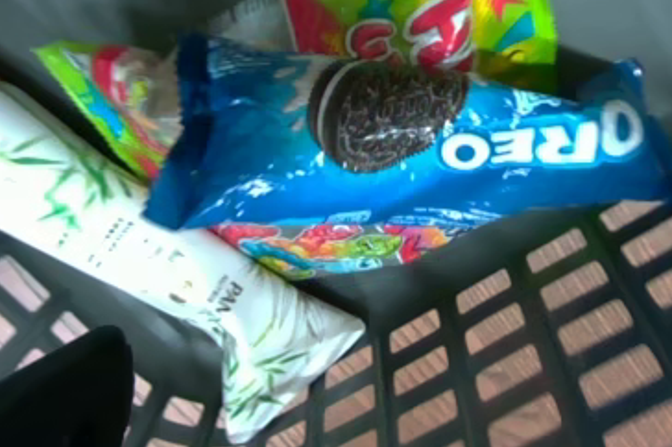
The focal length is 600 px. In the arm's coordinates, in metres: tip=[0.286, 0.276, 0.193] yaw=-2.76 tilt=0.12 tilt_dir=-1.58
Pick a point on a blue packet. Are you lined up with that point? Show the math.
Blue packet: pixel (325, 141)
Going straight down, the gripper lands at: (400, 167)
Error right in the image ≈ -0.021 m
Error up in the image ≈ 0.009 m
Image right, in the arm's axes = (cos(yaw), sin(yaw)) = (cos(-2.76), sin(-2.76)) = (-0.928, -0.372)
Image up, in the arm's axes = (-sin(yaw), cos(yaw)) = (0.372, -0.928)
Move = error right × image right + error up × image up = -0.021 × (-0.928, -0.372) + 0.009 × (0.372, -0.928) = (0.023, -0.001) m
Goal = tip + move = (0.286, 0.276) + (0.023, -0.001) = (0.309, 0.275) m
Distance to move = √(0.023² + (-0.001)²) = 0.023 m
Lined up (within 0.02 m)? 0.023 ≥ 0.02, so no
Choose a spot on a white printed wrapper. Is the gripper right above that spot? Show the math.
White printed wrapper: pixel (0, 163)
Going straight down, the gripper lands at: (400, 167)
Error right in the image ≈ -0.142 m
Error up in the image ≈ -0.014 m
Image right, in the arm's axes = (cos(yaw), sin(yaw)) = (cos(-2.76), sin(-2.76)) = (-0.928, -0.372)
Image up, in the arm's axes = (-sin(yaw), cos(yaw)) = (0.372, -0.928)
Move = error right × image right + error up × image up = -0.142 × (-0.928, -0.372) + (-0.014) × (0.372, -0.928) = (0.127, 0.066) m
Goal = tip + move = (0.286, 0.276) + (0.127, 0.066) = (0.413, 0.342) m
Distance to move = √(0.127² + 0.066²) = 0.143 m
Lined up (within 0.02 m)? 0.143 ≥ 0.02, so no
